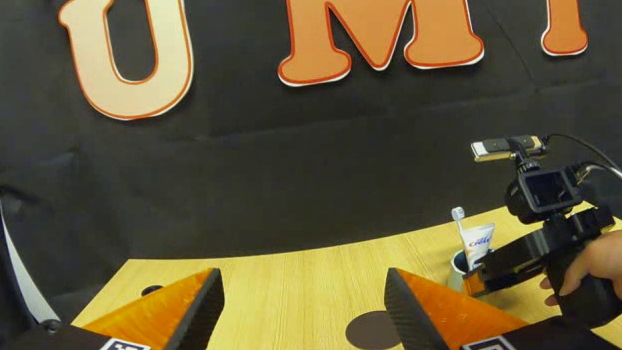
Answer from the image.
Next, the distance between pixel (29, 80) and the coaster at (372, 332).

91.4 centimeters.

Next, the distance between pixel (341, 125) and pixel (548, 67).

50.1 centimeters.

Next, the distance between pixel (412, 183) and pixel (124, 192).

62.3 centimeters.

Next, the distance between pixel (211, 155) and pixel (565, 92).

81.8 centimeters.

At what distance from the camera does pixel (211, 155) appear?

58.9 centimeters.

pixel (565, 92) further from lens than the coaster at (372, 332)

Yes.

